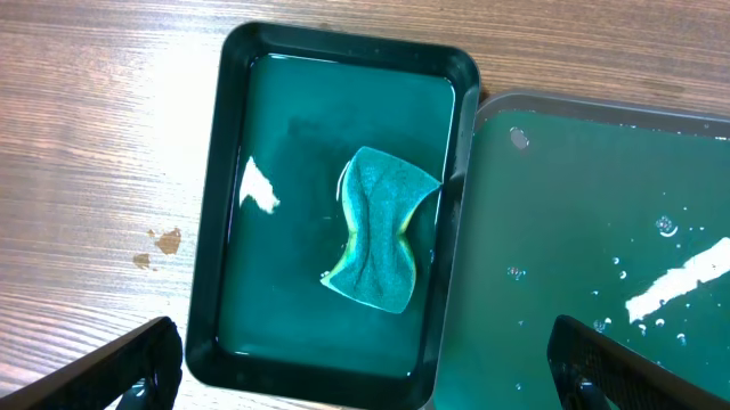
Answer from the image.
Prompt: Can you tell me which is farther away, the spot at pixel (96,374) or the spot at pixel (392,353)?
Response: the spot at pixel (392,353)

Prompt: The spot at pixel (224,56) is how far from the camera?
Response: 27.4cm

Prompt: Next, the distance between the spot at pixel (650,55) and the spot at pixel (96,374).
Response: 39.6cm

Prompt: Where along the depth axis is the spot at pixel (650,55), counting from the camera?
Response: 29.9cm

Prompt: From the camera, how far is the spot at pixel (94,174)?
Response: 30.7cm

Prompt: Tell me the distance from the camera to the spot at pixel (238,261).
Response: 30.6cm

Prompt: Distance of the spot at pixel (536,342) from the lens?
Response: 30.3cm

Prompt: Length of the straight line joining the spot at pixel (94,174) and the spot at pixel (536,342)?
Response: 39.3cm

